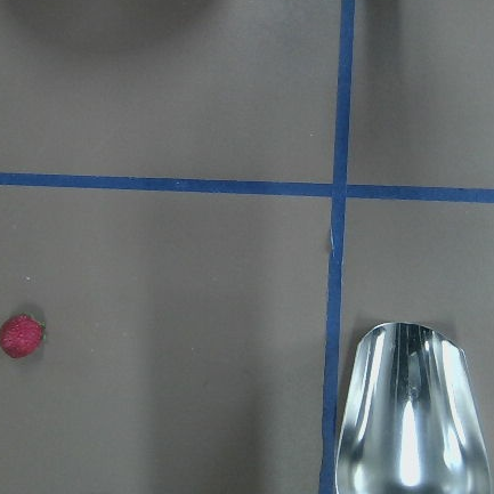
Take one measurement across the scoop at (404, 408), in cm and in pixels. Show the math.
Actual size ≈ 8.6 cm
Edges: (345, 408), (475, 408)
Size in pixels = 475 - 345 = 130 px
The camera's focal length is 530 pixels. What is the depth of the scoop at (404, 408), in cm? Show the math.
Depth = focal length * actual size / size in pixels = 530 * 8.6 / 130 = 35.1 cm
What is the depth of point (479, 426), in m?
0.370
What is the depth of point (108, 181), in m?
0.417
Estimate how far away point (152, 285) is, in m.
0.407
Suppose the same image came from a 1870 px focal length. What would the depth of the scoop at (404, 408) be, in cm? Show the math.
Depth = focal length * actual size / size in pixels = 1870 * 8.6 / 130 = 123.7 cm
